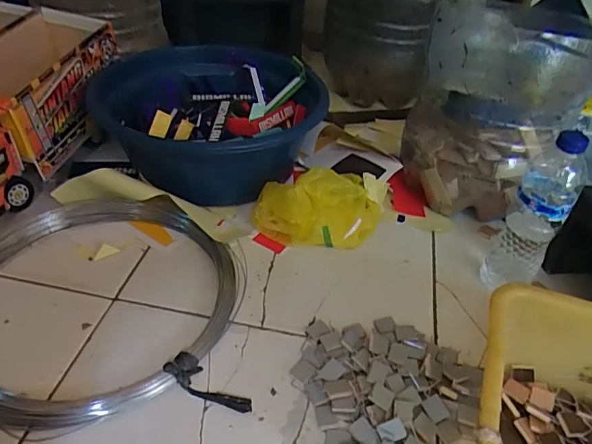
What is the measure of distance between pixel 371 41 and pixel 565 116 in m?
0.438

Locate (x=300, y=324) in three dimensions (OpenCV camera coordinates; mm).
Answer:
(6, 125, 560)

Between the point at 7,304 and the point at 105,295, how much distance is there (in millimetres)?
111

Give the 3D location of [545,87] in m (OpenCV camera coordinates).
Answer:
(0.310, -0.167, 0.573)

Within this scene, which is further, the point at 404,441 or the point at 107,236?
the point at 107,236

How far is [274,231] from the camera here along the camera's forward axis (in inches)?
26.68

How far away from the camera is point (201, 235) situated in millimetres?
667

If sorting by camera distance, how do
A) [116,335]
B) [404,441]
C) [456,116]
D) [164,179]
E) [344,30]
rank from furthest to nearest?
[344,30]
[164,179]
[456,116]
[116,335]
[404,441]

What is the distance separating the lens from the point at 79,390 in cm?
48.7

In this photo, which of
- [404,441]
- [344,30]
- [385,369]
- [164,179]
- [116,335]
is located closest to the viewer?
[404,441]

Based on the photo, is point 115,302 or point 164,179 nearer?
point 115,302

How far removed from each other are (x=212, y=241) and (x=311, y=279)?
0.153m

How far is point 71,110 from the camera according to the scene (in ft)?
2.437

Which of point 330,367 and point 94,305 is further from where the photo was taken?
point 94,305

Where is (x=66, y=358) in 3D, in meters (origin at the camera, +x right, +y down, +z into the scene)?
(-0.254, 0.151, 0.517)

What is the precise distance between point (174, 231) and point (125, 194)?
0.283 feet

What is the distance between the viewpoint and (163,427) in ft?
1.506

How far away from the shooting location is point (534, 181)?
1.844 ft

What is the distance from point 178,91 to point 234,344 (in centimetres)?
49.6

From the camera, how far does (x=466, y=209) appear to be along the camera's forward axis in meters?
0.707

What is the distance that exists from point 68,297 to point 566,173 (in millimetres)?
604

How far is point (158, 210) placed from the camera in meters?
0.673

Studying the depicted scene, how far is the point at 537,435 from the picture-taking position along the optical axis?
1.455 ft
